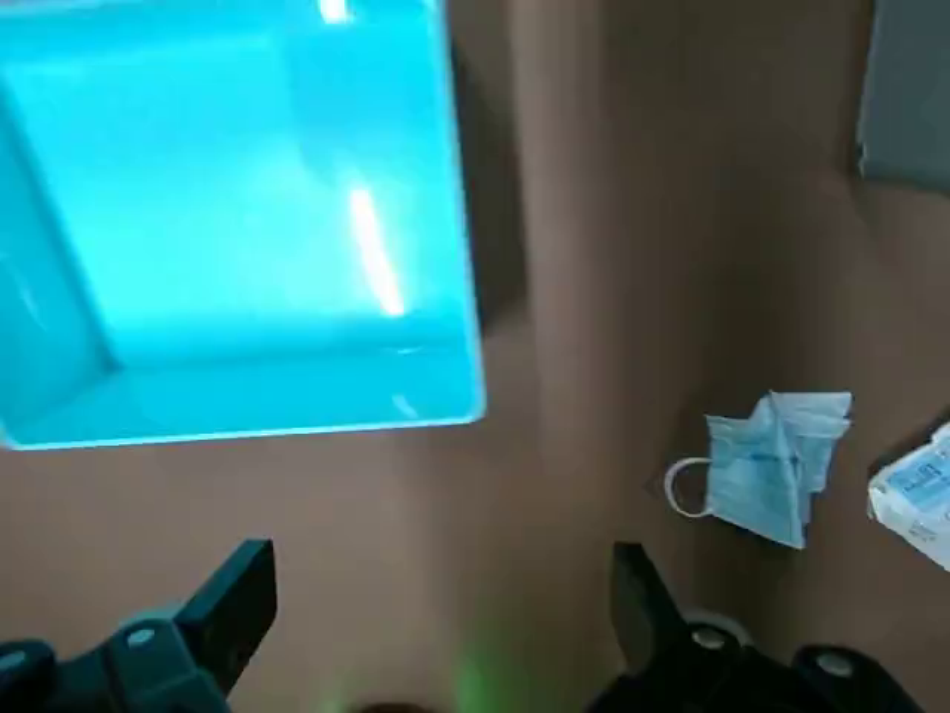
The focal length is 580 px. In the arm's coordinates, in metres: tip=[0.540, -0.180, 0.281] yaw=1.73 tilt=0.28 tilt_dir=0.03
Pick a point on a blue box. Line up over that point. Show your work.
Blue box: pixel (235, 245)
Spot straight below the gripper: (479, 327)
Error right in the image ≈ -0.181 m
Error up in the image ≈ 0.027 m
Image right, in the arm's axes = (cos(yaw), sin(yaw)) = (cos(1.73), sin(1.73)) = (-0.159, 0.987)
Image up, in the arm's axes = (-sin(yaw), cos(yaw)) = (-0.987, -0.159)
Move = error right · image right + error up · image up = -0.181 · (-0.159, 0.987) + 0.027 · (-0.987, -0.159) = (0.002, -0.183) m
Target = tip + move = (0.540, -0.180) + (0.002, -0.183) = (0.542, -0.363) m
Distance to move = √(0.002² + (-0.183)²) = 0.183 m
Lined up before moving (within 0.02 m)? 0.183 ≥ 0.02, so no
